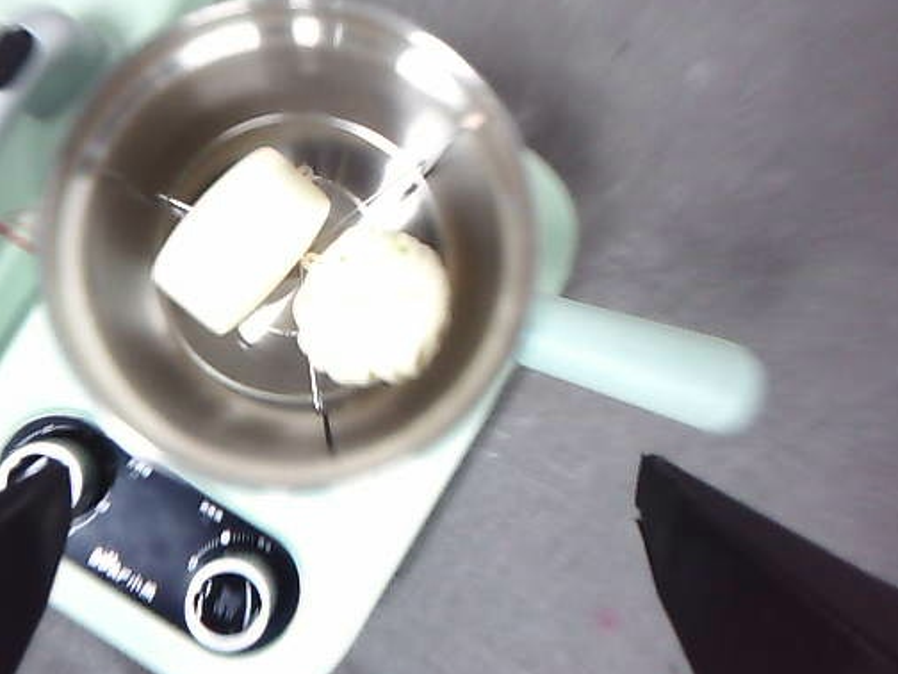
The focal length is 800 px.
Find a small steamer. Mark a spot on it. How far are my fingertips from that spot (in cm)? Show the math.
Where the fingertips would meet: at (360, 484), depth ≈ 12.3 cm
Small steamer: at (289, 232), depth ≈ 26.0 cm
Ahead = object depth - fingertip depth = 26.0 - 12.3 = 13.7 cm
Right of the fingertips ≈ -2.2 cm
Down from the fingertips ≈ -4.9 cm
Straight-line distance = √(ahead² + right² + down²) = √(13.7² + (-2.2)² + (-4.9)²) = 14.7 cm
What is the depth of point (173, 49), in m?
0.236
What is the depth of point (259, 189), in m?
0.258
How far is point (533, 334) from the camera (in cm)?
26.5
